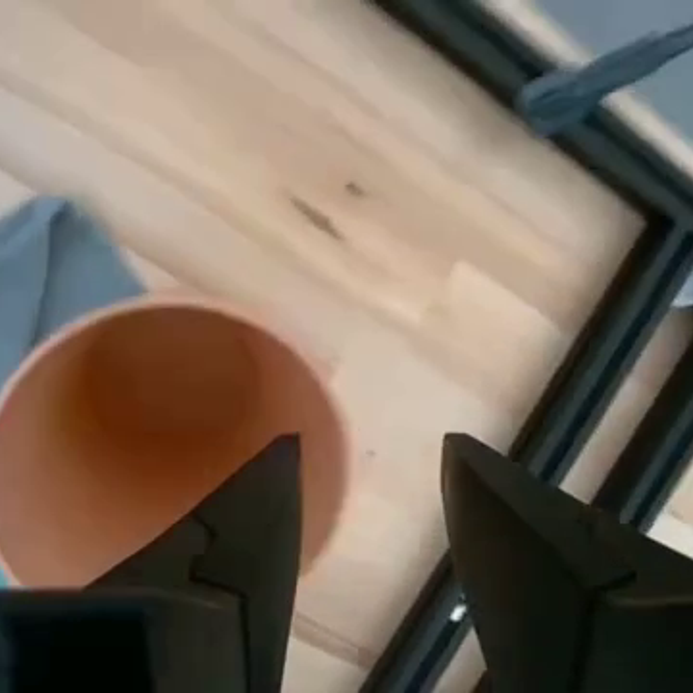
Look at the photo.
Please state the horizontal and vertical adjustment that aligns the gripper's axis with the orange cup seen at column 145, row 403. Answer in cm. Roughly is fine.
8cm to the left / 5cm down
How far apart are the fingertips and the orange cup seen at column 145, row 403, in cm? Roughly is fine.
~16cm
